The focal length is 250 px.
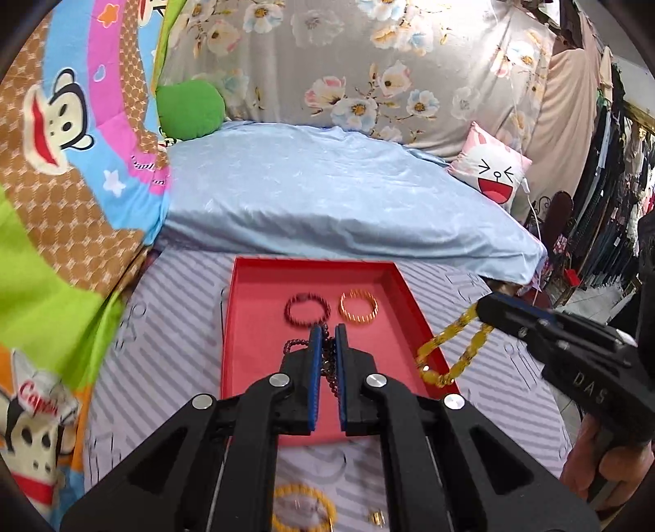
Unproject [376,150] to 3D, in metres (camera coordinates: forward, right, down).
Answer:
(1.007, 0.215, -0.507)

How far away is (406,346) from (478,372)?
0.126m

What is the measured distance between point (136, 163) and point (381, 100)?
3.454 feet

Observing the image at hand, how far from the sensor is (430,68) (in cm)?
84.0

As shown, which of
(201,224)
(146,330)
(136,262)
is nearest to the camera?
(146,330)

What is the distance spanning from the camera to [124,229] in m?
0.325

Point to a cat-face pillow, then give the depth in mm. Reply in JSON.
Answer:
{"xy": [491, 180], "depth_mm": 953}

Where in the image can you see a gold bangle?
(358, 307)

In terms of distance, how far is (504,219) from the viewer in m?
0.802

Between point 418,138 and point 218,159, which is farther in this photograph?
point 418,138

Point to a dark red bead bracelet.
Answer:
[307, 311]

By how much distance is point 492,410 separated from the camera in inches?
9.89

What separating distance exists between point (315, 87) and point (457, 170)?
2.532 feet

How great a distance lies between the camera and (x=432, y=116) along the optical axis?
103.0cm

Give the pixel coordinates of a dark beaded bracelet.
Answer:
[327, 364]

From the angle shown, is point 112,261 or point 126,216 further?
point 126,216

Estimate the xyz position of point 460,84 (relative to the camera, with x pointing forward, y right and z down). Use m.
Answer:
(0.877, 0.658, -0.904)

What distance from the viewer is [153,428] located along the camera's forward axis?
174 mm

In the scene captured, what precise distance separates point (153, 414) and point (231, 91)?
1.183 meters

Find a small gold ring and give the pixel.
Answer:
[376,519]

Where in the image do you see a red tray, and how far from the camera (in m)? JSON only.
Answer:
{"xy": [262, 327], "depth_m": 0.309}

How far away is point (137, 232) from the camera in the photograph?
0.331m

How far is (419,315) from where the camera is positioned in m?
0.312
